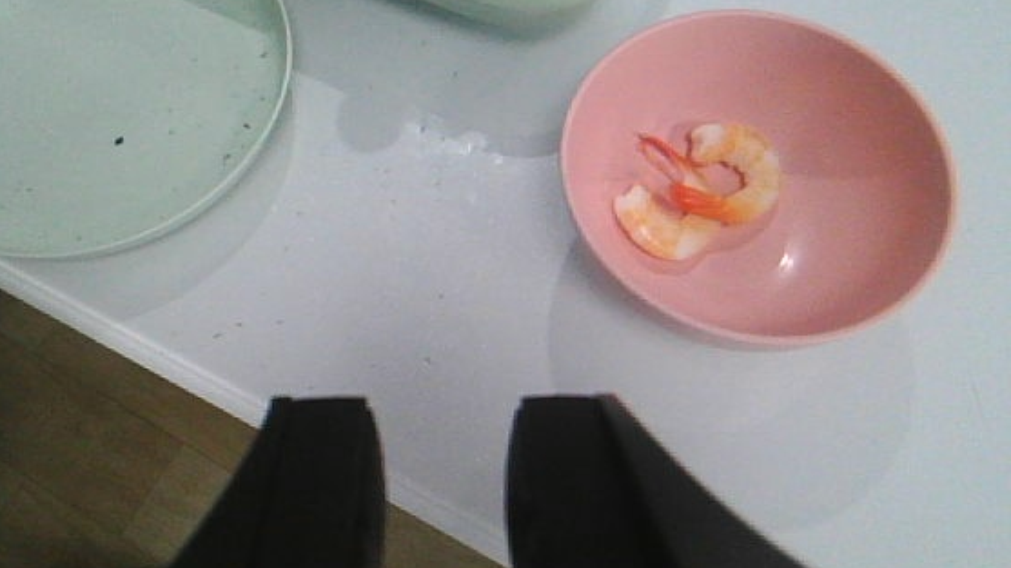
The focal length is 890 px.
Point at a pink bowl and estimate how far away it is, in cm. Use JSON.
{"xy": [855, 235], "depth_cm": 33.3}
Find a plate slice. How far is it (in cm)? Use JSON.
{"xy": [80, 88], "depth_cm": 40.7}
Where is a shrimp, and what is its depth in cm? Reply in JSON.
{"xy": [734, 144], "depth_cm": 36.0}
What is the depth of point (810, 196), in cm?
35.4
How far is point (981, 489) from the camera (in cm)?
31.5
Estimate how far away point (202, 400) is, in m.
0.346
